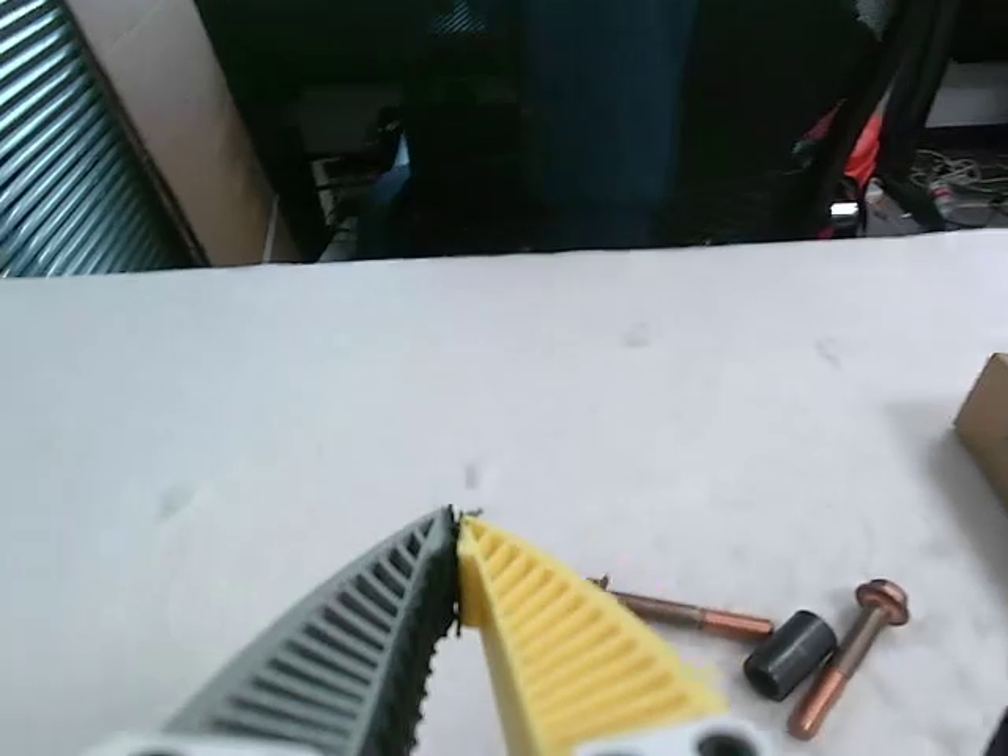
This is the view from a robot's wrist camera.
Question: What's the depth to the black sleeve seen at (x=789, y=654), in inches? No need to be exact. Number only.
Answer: 10

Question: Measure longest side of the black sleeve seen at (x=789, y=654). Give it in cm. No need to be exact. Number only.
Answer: 4

